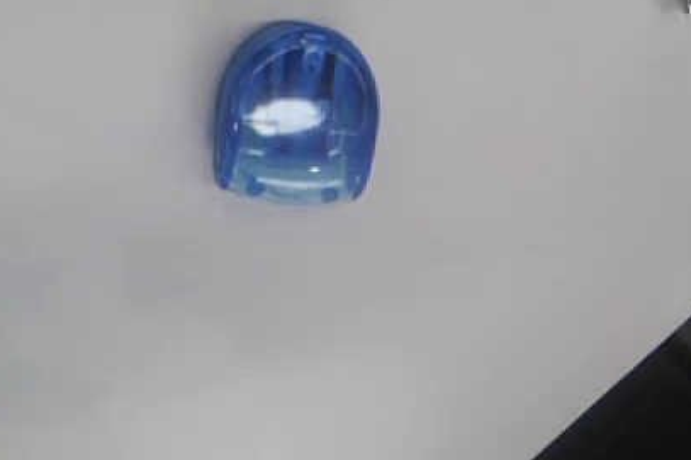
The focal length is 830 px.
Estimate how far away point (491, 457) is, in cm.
25.8
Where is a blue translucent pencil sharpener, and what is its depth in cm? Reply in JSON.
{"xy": [297, 100], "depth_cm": 18.5}
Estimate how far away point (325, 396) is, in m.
0.24
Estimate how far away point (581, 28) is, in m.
0.21
